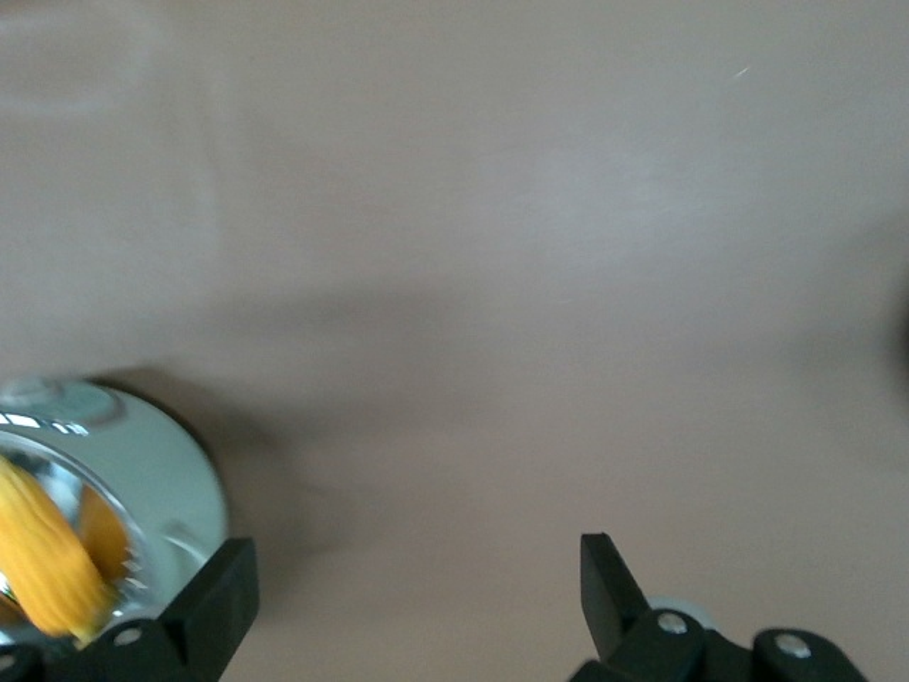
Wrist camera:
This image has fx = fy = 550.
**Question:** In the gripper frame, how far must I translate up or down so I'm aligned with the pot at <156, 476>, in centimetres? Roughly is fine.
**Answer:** 7 centimetres down

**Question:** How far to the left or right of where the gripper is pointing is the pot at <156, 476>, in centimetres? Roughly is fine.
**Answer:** 22 centimetres to the left

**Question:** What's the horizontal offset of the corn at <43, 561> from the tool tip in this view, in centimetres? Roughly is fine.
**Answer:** 30 centimetres to the left

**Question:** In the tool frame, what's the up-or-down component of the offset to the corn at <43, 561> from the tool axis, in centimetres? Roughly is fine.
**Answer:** 13 centimetres down

